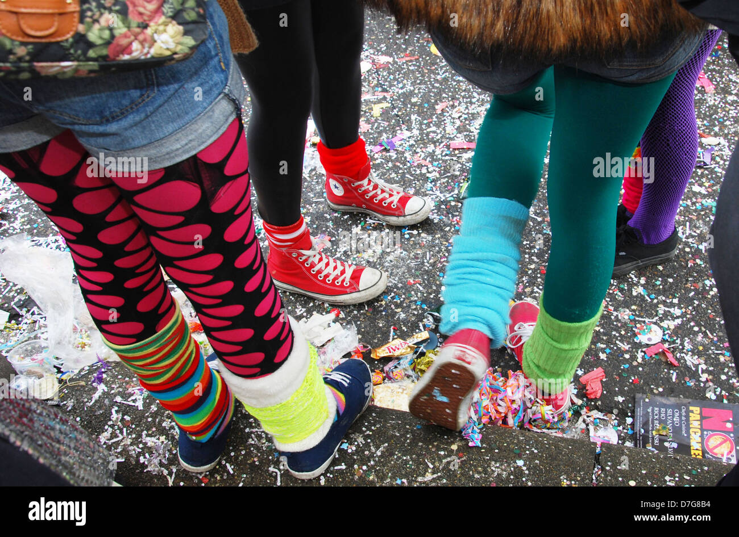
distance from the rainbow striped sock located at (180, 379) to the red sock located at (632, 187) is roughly 115 cm
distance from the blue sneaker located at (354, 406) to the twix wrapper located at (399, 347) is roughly 24 cm
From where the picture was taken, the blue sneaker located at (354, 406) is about 129 cm away.
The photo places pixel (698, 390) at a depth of 140 cm.
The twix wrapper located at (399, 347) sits 149 cm from the camera.
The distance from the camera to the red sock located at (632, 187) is 160 cm.
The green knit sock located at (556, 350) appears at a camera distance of 120 cm.
